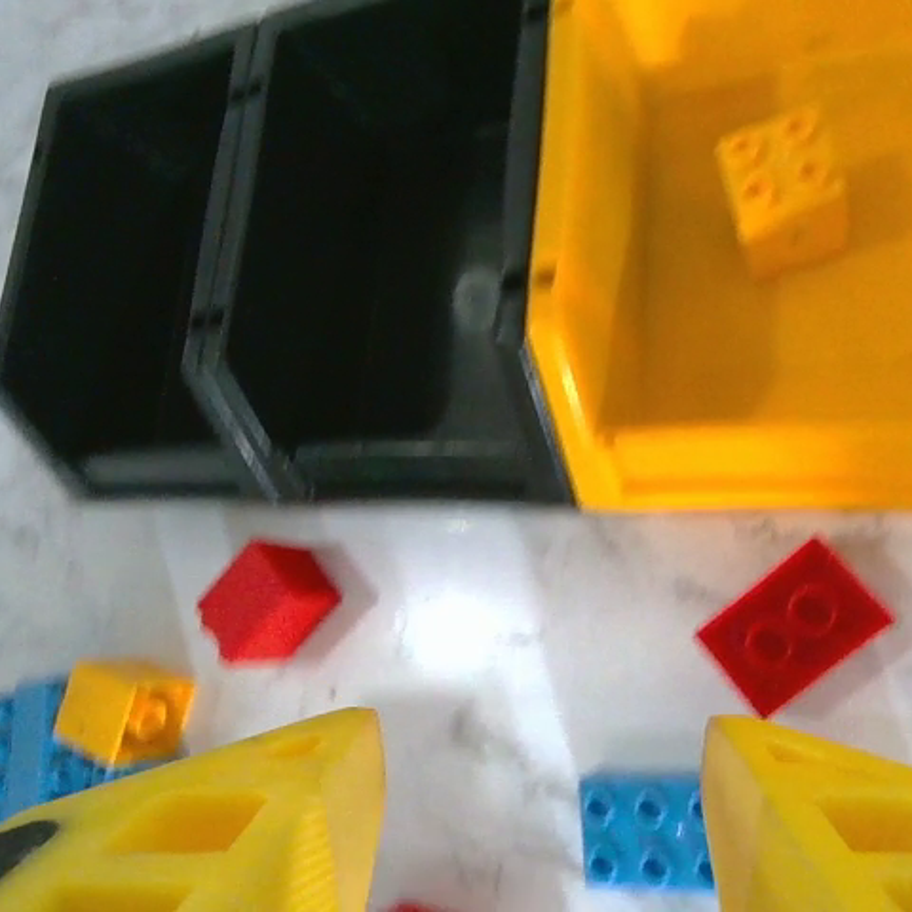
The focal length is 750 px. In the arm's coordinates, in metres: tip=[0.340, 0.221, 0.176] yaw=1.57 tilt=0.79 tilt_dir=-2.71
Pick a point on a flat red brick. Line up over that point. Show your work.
Flat red brick: pixel (797, 627)
Where the gripper would land: (735, 705)
Gap right in the image: about 0.019 m
Gap up in the image: about 0.021 m
Image right, in the arm's axes = (cos(yaw), sin(yaw)) = (cos(1.57), sin(1.57)) = (0.001, 1.000)
Image up, in the arm's axes = (-sin(yaw), cos(yaw)) = (-1.000, 0.001)
Move = gap right * image right + gap up * image up = 0.019 * (0.001, 1.000) + 0.021 * (-1.000, 0.001) = (-0.021, 0.019) m
Goal = tip + move = (0.340, 0.221) + (-0.021, 0.019) = (0.319, 0.240) m
Distance to move = sqrt((-0.021)^2 + 0.019^2) = 0.028 m
Lined up already (within 0.02 m)? 0.028 >= 0.02, so no
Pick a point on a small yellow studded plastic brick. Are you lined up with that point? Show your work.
Small yellow studded plastic brick: pixel (781, 175)
Where the gripper would land: (735, 705)
Gap right in the image: about 0.029 m
Gap up in the image: about 0.153 m
Image right, in the arm's axes = (cos(yaw), sin(yaw)) = (cos(1.57), sin(1.57)) = (0.001, 1.000)
Image up, in the arm's axes = (-sin(yaw), cos(yaw)) = (-1.000, 0.001)
Move = gap right * image right + gap up * image up = 0.029 * (0.001, 1.000) + 0.153 * (-1.000, 0.001) = (-0.153, 0.029) m
Goal = tip + move = (0.340, 0.221) + (-0.153, 0.029) = (0.187, 0.250) m
Distance to move = sqrt((-0.153)^2 + 0.029^2) = 0.156 m
Lined up (within 0.02 m)? 0.156 >= 0.02, so no
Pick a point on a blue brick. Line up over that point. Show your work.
Blue brick: pixel (650, 833)
Where the gripper would land: (735, 705)
Gap right in the image: about -0.027 m
Gap up in the image: about -0.037 m
Image right, in the arm's axes = (cos(yaw), sin(yaw)) = (cos(1.57), sin(1.57)) = (0.001, 1.000)
Image up, in the arm's axes = (-sin(yaw), cos(yaw)) = (-1.000, 0.001)
Move = gap right * image right + gap up * image up = -0.027 * (0.001, 1.000) + (-0.037) * (-1.000, 0.001) = (0.037, -0.027) m
Goal = tip + move = (0.340, 0.221) + (0.037, -0.027) = (0.377, 0.194) m
Distance to move = sqrt(0.037^2 + (-0.027)^2) = 0.046 m
Lined up already (within 0.02 m)? 0.046 >= 0.02, so no
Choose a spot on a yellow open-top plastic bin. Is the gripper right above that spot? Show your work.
Yellow open-top plastic bin: pixel (787, 468)
Where the gripper would land: (735, 705)
Gap right in the image: about 0.022 m
Gap up in the image: about 0.064 m
Image right, in the arm's axes = (cos(yaw), sin(yaw)) = (cos(1.57), sin(1.57)) = (0.001, 1.000)
Image up, in the arm's axes = (-sin(yaw), cos(yaw)) = (-1.000, 0.001)
Move = gap right * image right + gap up * image up = 0.022 * (0.001, 1.000) + 0.064 * (-1.000, 0.001) = (-0.064, 0.022) m
Goal = tip + move = (0.340, 0.221) + (-0.064, 0.022) = (0.276, 0.243) m
Distance to move = sqrt((-0.064)^2 + 0.022^2) = 0.068 m
Lined up (within 0.02 m)? 0.068 >= 0.02, so no
